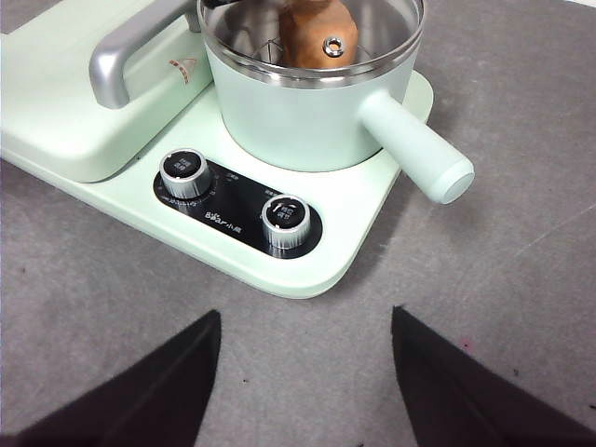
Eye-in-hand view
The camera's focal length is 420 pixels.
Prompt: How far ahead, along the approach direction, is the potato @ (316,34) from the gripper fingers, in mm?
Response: 213 millimetres forward.

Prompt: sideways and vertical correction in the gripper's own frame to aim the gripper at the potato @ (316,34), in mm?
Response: It's 7 millimetres right and 87 millimetres up in the gripper's frame.

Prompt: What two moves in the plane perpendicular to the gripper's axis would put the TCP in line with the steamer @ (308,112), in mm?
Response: Shift 2 millimetres right and 40 millimetres up.

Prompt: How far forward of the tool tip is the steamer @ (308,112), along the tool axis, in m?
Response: That'd be 0.180 metres.

